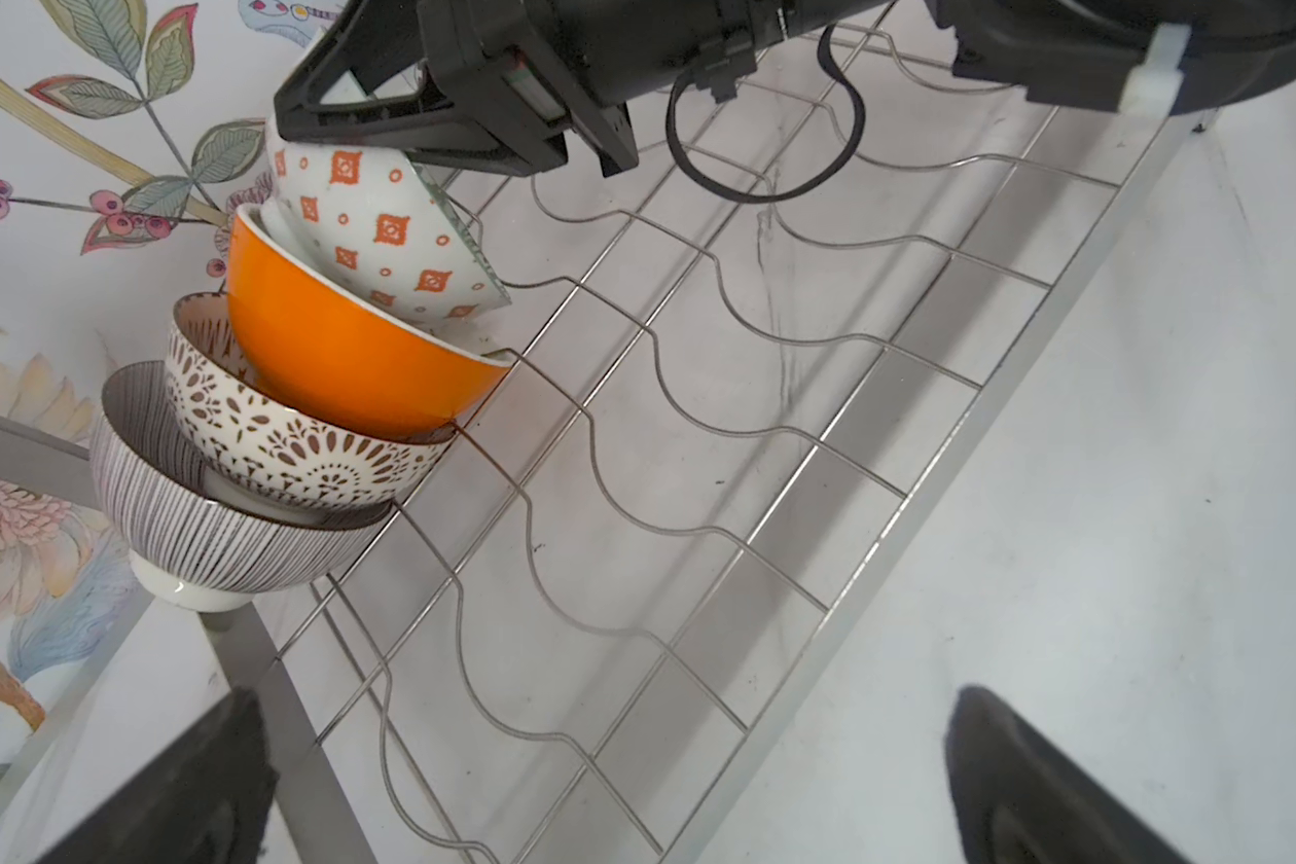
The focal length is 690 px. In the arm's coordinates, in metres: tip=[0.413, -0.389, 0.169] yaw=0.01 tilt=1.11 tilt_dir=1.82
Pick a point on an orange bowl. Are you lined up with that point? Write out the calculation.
Orange bowl: pixel (342, 360)
Spot straight below the gripper: (823, 790)
Gap right in the image: about -0.119 m
Gap up in the image: about 0.114 m
Image right, in the arm's axes = (cos(yaw), sin(yaw)) = (cos(0.01), sin(0.01)) = (1.000, 0.010)
Image up, in the arm's axes = (-sin(yaw), cos(yaw)) = (-0.010, 1.000)
Move = gap right * image right + gap up * image up = -0.119 * (1.000, 0.010) + 0.114 * (-0.010, 1.000) = (-0.120, 0.113) m
Target = tip + move = (0.413, -0.389) + (-0.120, 0.113) = (0.293, -0.276) m
Length of the move = sqrt((-0.120)^2 + 0.113^2) = 0.165 m
Lined up (within 0.02 m)? 0.165 >= 0.02, so no
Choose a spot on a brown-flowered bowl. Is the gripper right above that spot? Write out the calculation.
Brown-flowered bowl: pixel (286, 454)
Spot straight below the gripper: (823, 790)
Gap right in the image: about -0.139 m
Gap up in the image: about 0.088 m
Image right, in the arm's axes = (cos(yaw), sin(yaw)) = (cos(0.01), sin(0.01)) = (1.000, 0.010)
Image up, in the arm's axes = (-sin(yaw), cos(yaw)) = (-0.010, 1.000)
Move = gap right * image right + gap up * image up = -0.139 * (1.000, 0.010) + 0.088 * (-0.010, 1.000) = (-0.140, 0.087) m
Target = tip + move = (0.413, -0.389) + (-0.140, 0.087) = (0.273, -0.302) m
Length of the move = sqrt((-0.140)^2 + 0.087^2) = 0.165 m
Lined up (within 0.02 m)? 0.165 >= 0.02, so no
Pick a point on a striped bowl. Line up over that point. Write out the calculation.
Striped bowl: pixel (211, 552)
Spot straight below the gripper: (823, 790)
Gap right in the image: about -0.166 m
Gap up in the image: about 0.063 m
Image right, in the arm's axes = (cos(yaw), sin(yaw)) = (cos(0.01), sin(0.01)) = (1.000, 0.010)
Image up, in the arm's axes = (-sin(yaw), cos(yaw)) = (-0.010, 1.000)
Move = gap right * image right + gap up * image up = -0.166 * (1.000, 0.010) + 0.063 * (-0.010, 1.000) = (-0.167, 0.061) m
Target = tip + move = (0.413, -0.389) + (-0.167, 0.061) = (0.246, -0.328) m
Length of the move = sqrt((-0.167)^2 + 0.061^2) = 0.178 m
Already lined up (within 0.02 m)? 0.178 >= 0.02, so no
